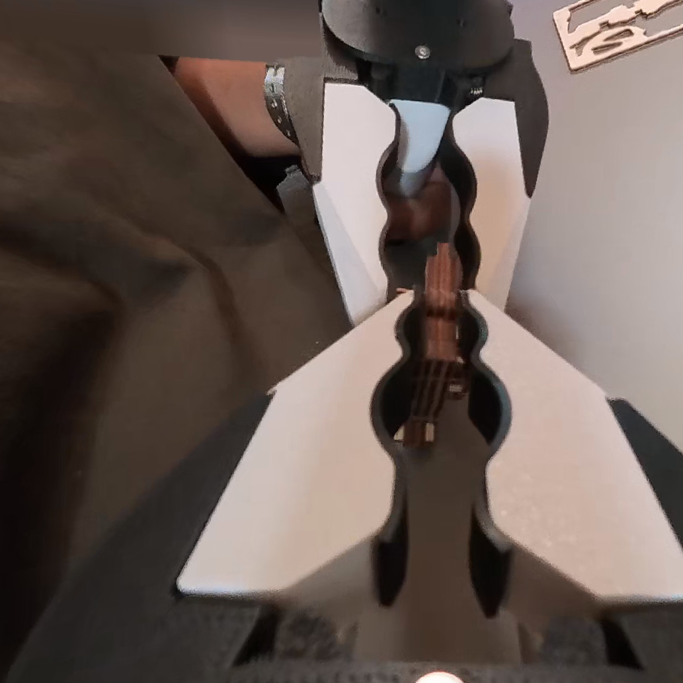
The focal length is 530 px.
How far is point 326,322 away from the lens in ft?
0.972

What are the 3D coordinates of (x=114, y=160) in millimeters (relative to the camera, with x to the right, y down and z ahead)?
(-104, -87, 281)

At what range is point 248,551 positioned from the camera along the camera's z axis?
0.072 metres

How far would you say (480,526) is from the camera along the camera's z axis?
0.234ft

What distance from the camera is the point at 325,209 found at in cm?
17.7

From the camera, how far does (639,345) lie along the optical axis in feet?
0.620

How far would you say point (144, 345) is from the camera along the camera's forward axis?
0.253 m

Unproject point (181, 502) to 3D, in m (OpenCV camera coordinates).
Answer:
(-0.021, 0.023, 0.080)

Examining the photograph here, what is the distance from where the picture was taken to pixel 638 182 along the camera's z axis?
237mm

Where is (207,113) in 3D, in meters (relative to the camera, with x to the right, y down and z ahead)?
(-0.080, -0.145, 0.362)

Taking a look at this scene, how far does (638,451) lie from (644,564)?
0.067ft

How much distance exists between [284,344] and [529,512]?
0.735ft

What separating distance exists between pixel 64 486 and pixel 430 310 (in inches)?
6.00

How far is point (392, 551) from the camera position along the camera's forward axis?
7.4 cm

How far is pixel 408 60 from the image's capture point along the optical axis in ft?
0.620
